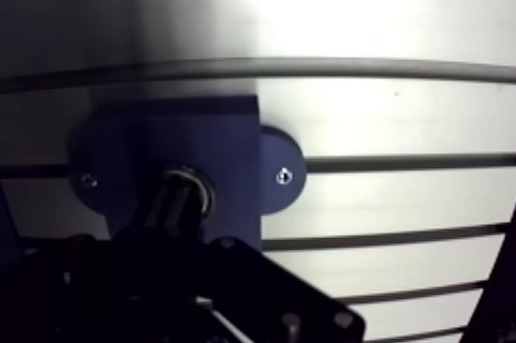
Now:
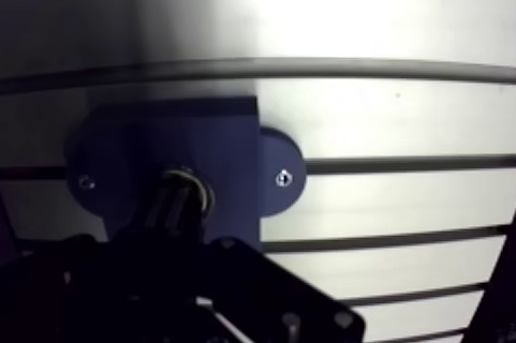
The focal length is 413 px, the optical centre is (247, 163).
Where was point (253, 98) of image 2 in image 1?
[254, 97]
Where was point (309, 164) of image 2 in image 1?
[309, 162]
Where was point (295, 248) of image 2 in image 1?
[294, 245]
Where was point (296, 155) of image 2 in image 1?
[296, 154]
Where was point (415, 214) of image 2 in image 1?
[414, 213]
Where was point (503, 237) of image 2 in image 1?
[502, 235]
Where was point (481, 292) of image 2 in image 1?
[480, 289]
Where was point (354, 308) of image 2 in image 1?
[352, 306]
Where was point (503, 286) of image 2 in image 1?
[503, 285]
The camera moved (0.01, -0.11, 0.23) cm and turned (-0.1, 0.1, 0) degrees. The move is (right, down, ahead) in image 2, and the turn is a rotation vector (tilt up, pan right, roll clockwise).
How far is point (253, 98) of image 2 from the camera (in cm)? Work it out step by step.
In image 1: (254, 97)
Lens distortion: small
Without the rotation = (254, 97) rotated by (0.1, -0.1, 0) degrees = (253, 96)
Parallax in y = 96 − 98 = -2 px, too small to triangulate
Depth ≈ 17.9 cm
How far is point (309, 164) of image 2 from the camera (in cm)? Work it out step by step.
In image 1: (309, 162)
Lens distortion: small
Without the rotation = (309, 162) rotated by (0.1, -0.1, 0) degrees = (308, 161)
Parallax in y = 161 − 164 = -3 px, too small to triangulate
Depth ≈ 20.7 cm
